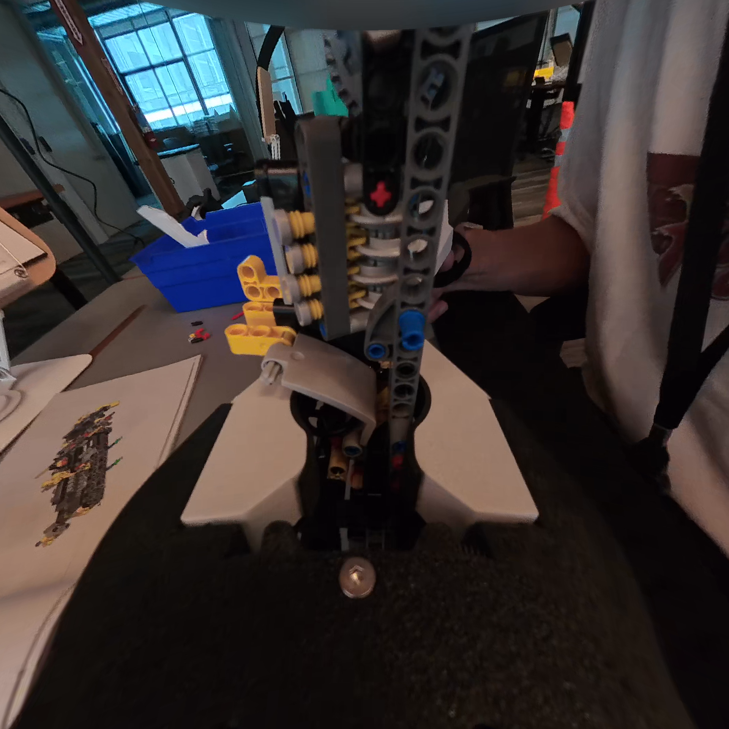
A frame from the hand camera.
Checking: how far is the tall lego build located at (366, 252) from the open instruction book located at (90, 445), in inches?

15.2

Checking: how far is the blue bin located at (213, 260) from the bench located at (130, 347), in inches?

7.2

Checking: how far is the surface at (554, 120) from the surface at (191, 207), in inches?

197.9

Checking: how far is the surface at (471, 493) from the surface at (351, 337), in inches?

2.3

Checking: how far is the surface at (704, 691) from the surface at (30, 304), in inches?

164.9

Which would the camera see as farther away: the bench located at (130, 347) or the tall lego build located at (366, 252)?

bench

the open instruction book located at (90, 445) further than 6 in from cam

Yes

